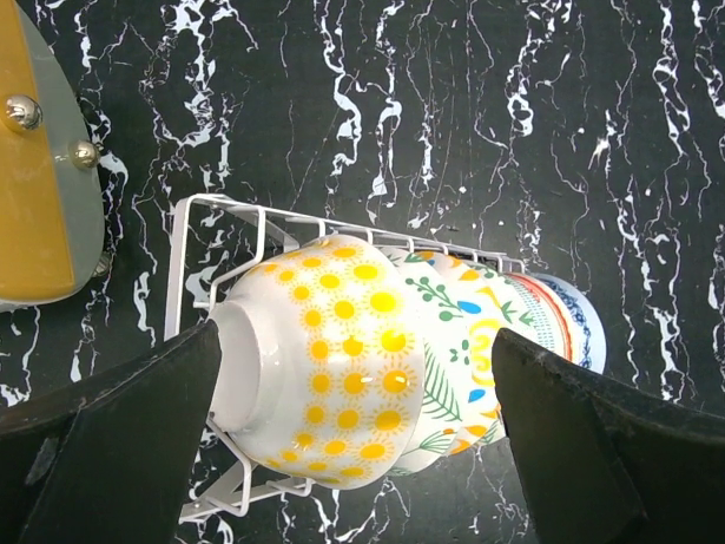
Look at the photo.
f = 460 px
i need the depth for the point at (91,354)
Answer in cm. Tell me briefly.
About 40.4 cm from the camera.
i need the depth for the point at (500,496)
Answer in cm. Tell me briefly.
About 42.6 cm from the camera.
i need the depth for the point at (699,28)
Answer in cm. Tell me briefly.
About 47.4 cm from the camera.
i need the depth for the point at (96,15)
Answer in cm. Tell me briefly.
About 42.4 cm from the camera.
